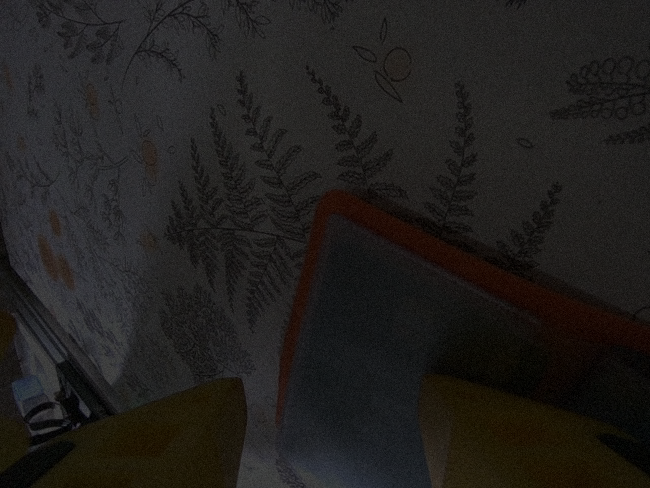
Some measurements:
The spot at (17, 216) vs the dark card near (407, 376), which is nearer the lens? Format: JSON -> {"result": "dark card near (407, 376)"}
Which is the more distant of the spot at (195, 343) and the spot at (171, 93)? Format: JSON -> {"result": "spot at (195, 343)"}
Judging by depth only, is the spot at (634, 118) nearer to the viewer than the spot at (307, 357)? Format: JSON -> {"result": true}
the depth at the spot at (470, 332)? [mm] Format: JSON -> {"result_mm": 85}
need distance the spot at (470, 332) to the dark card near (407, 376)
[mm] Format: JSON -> {"result_mm": 22}
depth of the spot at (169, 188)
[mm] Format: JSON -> {"result_mm": 170}
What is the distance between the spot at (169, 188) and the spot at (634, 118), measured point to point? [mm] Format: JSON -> {"result_mm": 159}
